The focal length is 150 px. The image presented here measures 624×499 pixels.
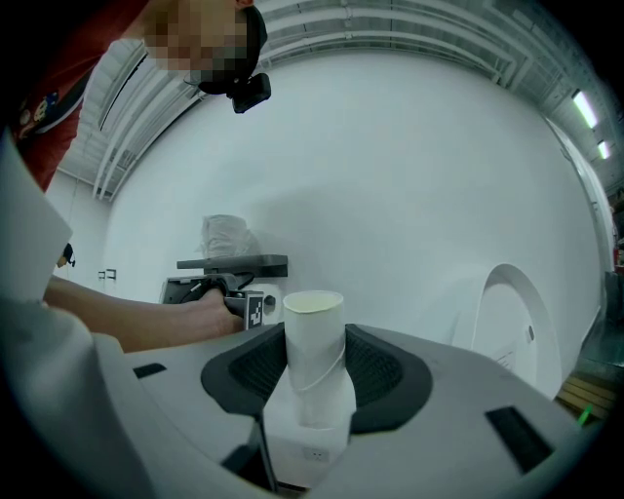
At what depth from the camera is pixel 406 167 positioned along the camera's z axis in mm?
321

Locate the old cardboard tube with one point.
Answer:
[312, 326]

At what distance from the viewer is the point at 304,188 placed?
0.37 meters

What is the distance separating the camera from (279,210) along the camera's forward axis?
37.1 centimetres

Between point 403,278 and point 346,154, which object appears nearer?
point 403,278

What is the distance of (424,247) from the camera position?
0.28m

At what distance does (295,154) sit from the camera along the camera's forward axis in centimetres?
39.8

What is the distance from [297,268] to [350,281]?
122 millimetres

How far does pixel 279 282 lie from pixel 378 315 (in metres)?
0.24

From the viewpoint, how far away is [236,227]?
0.31 metres

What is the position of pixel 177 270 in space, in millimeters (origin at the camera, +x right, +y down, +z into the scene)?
(-508, 72, 428)

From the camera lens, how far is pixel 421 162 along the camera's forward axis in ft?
1.03

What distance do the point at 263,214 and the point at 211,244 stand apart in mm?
157

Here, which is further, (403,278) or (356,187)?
(356,187)

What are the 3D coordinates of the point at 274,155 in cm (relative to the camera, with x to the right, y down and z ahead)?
(-12.9, -30.9, 41.6)

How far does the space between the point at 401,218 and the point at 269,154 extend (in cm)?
44.1

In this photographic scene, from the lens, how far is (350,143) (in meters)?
0.37
